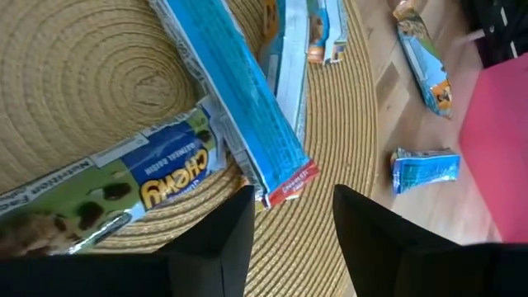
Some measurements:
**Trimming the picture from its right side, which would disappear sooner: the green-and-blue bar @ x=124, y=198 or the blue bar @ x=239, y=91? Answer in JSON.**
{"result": "the blue bar"}

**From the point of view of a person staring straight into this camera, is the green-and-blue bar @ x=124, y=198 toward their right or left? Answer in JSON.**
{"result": "right"}

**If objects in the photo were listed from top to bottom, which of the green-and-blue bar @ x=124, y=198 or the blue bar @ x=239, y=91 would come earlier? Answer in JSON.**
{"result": "the blue bar"}

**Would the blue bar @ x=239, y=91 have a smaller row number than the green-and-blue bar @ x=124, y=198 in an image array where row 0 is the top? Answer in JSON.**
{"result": "yes"}

